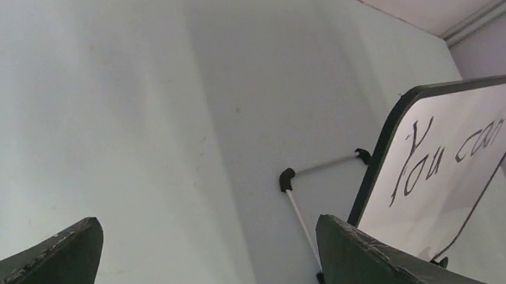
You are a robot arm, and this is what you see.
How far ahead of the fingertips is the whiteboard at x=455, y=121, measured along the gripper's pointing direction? 10.5 cm
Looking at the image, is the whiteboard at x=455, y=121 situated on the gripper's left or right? right
